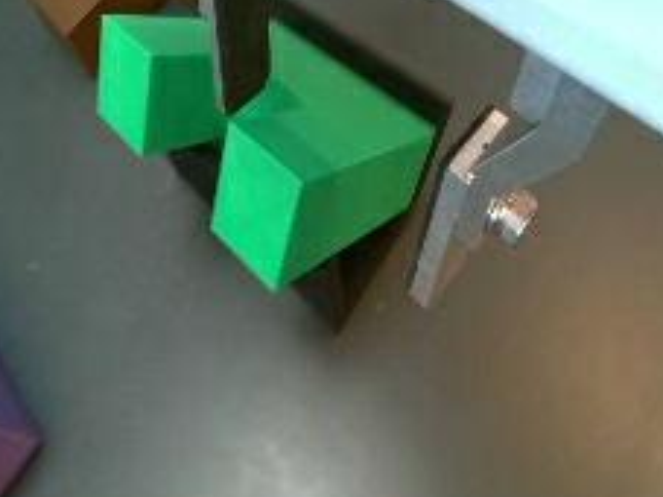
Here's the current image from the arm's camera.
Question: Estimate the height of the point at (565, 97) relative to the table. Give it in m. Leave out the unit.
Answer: 0.129

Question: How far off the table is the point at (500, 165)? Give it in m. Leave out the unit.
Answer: 0.114

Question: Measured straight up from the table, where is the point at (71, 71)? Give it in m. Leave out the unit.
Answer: 0.000

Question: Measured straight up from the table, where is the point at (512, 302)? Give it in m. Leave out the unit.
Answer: 0.000

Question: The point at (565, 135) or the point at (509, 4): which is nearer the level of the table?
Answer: point at (565, 135)

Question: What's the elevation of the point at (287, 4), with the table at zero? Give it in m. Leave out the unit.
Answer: 0.037

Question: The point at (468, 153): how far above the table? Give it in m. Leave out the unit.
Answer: 0.112

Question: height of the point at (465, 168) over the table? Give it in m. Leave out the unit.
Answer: 0.112

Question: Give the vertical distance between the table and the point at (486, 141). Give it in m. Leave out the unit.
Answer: 0.112

